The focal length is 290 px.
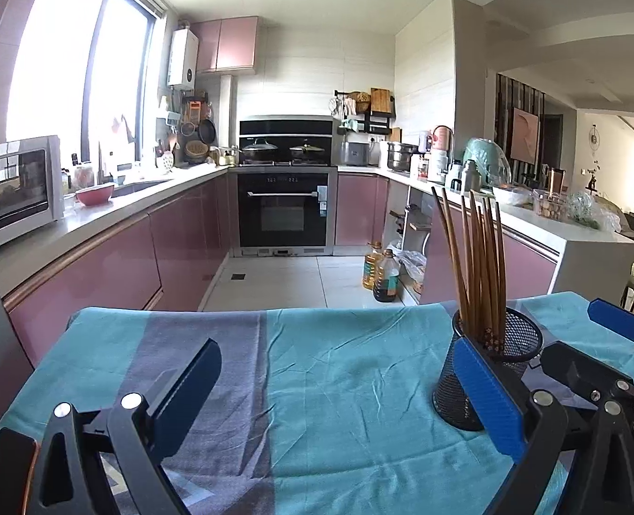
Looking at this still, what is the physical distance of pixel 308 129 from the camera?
2.427 m

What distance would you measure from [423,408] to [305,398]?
116mm

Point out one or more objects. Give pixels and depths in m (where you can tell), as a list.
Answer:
- cup (457, 401): 0.211 m
- oven (287, 207): 2.283 m
- microwave (16, 188)

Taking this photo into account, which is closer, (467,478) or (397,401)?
(467,478)

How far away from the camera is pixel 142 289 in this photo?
872 mm

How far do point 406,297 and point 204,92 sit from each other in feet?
8.167

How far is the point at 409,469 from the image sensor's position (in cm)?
17.7

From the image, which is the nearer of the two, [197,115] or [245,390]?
[245,390]

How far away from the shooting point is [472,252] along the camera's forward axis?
9.77 inches

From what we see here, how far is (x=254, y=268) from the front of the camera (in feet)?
7.230

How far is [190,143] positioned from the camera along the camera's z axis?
2281 mm

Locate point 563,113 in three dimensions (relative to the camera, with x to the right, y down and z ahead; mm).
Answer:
(3478, -2089, 2575)

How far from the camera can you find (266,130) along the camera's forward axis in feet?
7.873

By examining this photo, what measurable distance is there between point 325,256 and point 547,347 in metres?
2.354

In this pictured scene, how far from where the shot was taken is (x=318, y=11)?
1.837 meters

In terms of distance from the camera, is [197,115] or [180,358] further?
[197,115]

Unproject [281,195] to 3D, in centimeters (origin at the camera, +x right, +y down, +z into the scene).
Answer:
(-28.3, -48.6, 224.5)

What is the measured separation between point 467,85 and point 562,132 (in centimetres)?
288.6
